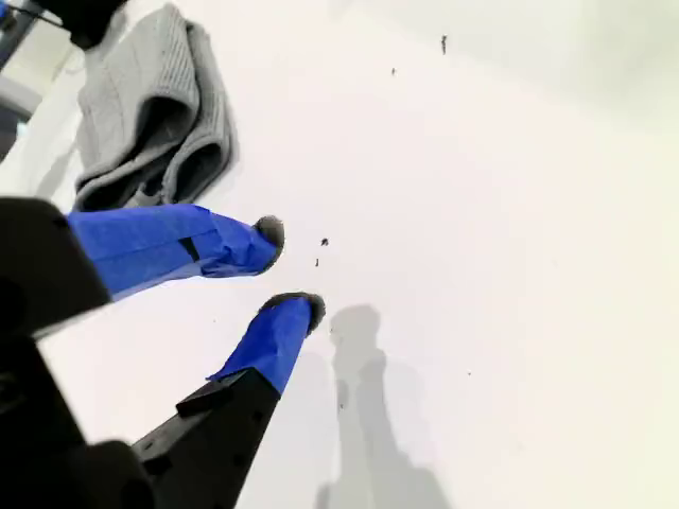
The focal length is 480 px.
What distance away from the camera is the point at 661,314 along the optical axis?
0.285 ft

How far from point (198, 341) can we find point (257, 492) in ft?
0.210

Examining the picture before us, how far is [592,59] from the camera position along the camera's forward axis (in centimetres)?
10.8

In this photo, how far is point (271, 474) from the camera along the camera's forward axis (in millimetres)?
157

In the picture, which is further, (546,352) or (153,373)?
(153,373)

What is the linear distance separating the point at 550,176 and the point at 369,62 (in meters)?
0.081

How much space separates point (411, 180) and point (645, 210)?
6.0 centimetres

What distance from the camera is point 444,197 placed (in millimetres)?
127

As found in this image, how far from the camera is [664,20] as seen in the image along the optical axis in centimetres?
9.9

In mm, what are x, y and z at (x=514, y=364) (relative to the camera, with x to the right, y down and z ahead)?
(37, 24, 104)

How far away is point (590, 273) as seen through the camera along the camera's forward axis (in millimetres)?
97

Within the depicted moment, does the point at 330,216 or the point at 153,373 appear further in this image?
the point at 153,373

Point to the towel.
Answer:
(139, 106)

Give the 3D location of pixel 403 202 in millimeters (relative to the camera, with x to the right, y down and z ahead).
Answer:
(17, -15, 137)

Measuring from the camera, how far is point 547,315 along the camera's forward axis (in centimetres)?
10.1

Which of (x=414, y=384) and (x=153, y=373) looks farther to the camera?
(x=153, y=373)

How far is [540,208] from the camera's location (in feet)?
0.354

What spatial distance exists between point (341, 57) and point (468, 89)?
0.203ft
